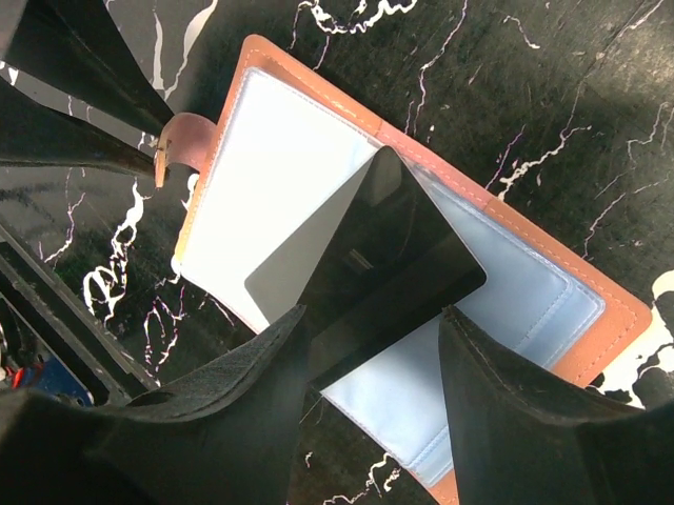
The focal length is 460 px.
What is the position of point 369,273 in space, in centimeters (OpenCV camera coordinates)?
(1.2, 0.7, 16.1)

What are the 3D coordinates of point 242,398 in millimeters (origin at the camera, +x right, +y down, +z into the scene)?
(-16, 24, 78)

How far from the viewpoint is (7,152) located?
4.60 inches

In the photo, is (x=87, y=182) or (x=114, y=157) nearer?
(x=114, y=157)

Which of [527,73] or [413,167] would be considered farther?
[413,167]

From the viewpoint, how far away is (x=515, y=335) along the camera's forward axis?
0.475 feet

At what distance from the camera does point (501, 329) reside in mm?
147

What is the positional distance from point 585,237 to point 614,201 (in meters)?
0.013

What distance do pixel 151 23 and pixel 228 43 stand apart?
0.137 ft

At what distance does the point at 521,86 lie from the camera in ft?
0.422

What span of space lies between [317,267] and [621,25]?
119 mm

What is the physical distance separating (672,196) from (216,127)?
0.522 ft

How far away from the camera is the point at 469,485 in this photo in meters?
0.096

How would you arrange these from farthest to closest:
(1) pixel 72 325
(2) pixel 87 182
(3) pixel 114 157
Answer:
(1) pixel 72 325 → (2) pixel 87 182 → (3) pixel 114 157

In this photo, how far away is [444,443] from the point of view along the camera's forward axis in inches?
6.61

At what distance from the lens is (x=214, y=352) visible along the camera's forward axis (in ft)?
0.740

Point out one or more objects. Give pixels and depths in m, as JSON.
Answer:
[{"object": "credit cards", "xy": [396, 253], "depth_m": 0.155}]

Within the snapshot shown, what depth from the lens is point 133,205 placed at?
229mm
